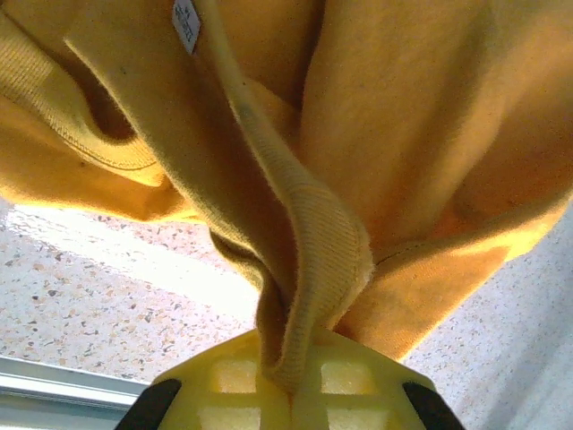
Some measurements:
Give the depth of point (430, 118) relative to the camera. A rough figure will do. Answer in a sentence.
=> The z-distance from the camera to point (430, 118) is 14 cm.
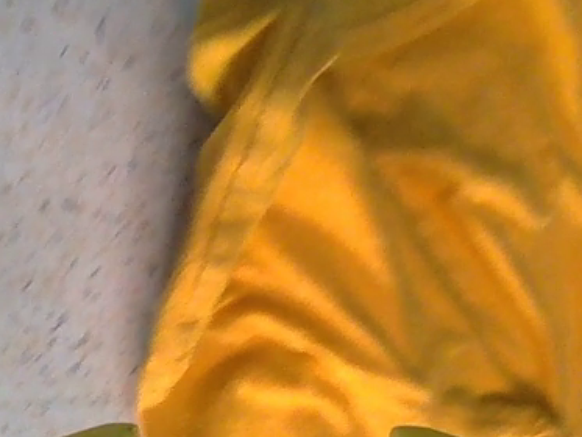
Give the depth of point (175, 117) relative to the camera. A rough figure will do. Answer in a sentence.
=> The z-distance from the camera to point (175, 117) is 20 cm.
